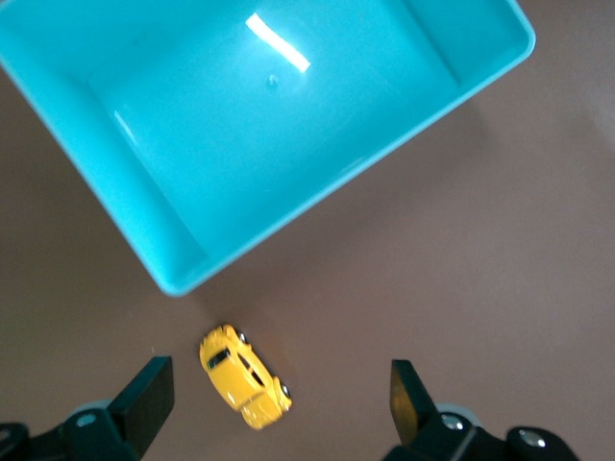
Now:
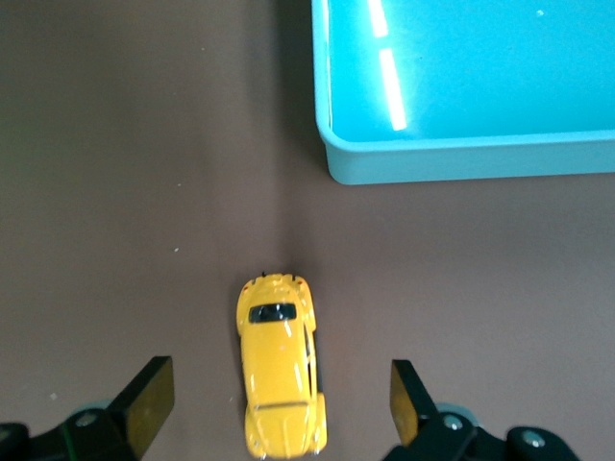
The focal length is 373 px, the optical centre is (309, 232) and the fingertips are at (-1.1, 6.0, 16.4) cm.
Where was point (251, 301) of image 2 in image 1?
[205, 357]
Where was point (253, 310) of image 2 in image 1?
[209, 362]
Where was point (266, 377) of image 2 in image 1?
[235, 390]
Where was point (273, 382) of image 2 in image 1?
[239, 391]
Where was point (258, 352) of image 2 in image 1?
[224, 381]
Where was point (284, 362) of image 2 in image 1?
[238, 378]
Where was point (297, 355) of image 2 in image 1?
[242, 372]
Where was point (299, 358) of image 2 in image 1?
[244, 373]
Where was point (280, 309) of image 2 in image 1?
[221, 353]
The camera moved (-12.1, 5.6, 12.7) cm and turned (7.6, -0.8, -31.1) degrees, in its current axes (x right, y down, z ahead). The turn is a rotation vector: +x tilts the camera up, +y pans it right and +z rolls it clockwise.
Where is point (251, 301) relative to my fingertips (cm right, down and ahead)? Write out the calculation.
In image 1: (205, 357)
Lens distortion: small
Corrected for the turn = (205, 357) rotated by (-7.6, 0.8, 31.1) degrees = (141, 337)
Disparity in x = 141 - 251 = -110 px
Pixels from centre = 141 - 309 = -168 px
Depth = (focal length × move right - pixels from centre × move ahead) / disparity = (373 × (-12.1) - (-168) × 12.7) / (-110) = (-4513.3 - (-2133.6)) / (-110) = -2379.7 / (-110) = 21.6 cm
Right of the camera = (x - centre x) × depth / focal length = (251 - 309) × 21.6 / 373 = -3.4 cm
Down from the camera = (y - centre y) × depth / focal length = (301 - 232) × 21.6 / 373 = 4.0 cm
Offset = (right, down, depth) - fingertips = (-3.4, 4.0, 21.6) - (-1.1, 6.0, 16.4) = (-2.3, -2.0, 5.2) cm
Between the fingers? no
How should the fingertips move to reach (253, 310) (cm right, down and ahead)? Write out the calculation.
In image 1: (209, 362)
Lens distortion: small
Corrected for the turn = (209, 362) rotated by (-7.6, 0.8, 31.1) degrees = (142, 343)
Disparity in x = 142 - 253 = -111 px
Pixels from centre = 142 - 309 = -167 px
Depth = (focal length × move right - pixels from centre × move ahead) / disparity = (373 × (-12.1) - (-167) × 12.7) / (-111) = (-4513.3 - (-2120.9)) / (-111) = -2392.4 / (-111) = 21.6 cm
Right of the camera = (x - centre x) × depth / focal length = (253 - 309) × 21.6 / 373 = -3.2 cm
Down from the camera = (y - centre y) × depth / focal length = (310 - 232) × 21.6 / 373 = 4.5 cm
Offset = (right, down, depth) - fingertips = (-3.2, 4.5, 21.6) - (-1.1, 6.0, 16.4) = (-2.1, -1.5, 5.2) cm
Between the fingers? no
